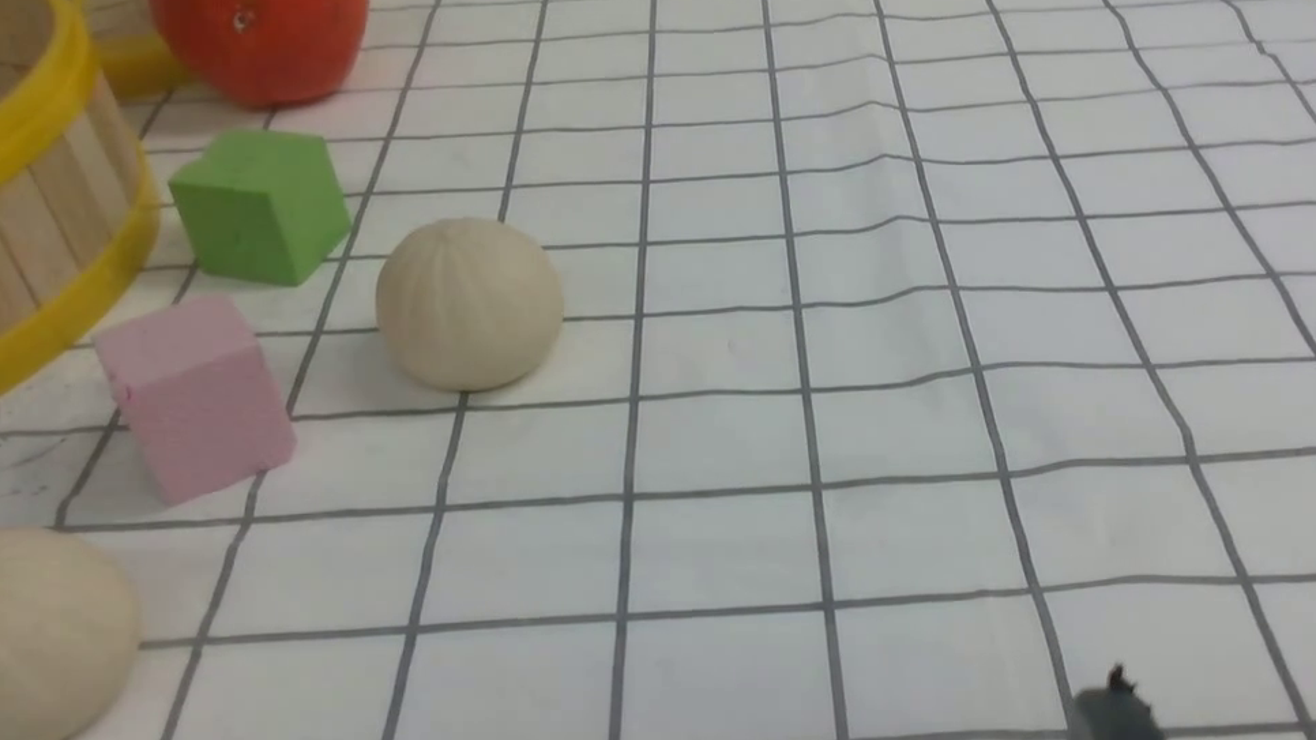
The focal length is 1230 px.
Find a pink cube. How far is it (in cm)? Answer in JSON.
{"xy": [198, 397], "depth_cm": 30.5}
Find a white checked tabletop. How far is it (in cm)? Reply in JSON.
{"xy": [1089, 240], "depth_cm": 39.1}
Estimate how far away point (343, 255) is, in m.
0.40
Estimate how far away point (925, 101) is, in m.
0.46
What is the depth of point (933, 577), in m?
0.29
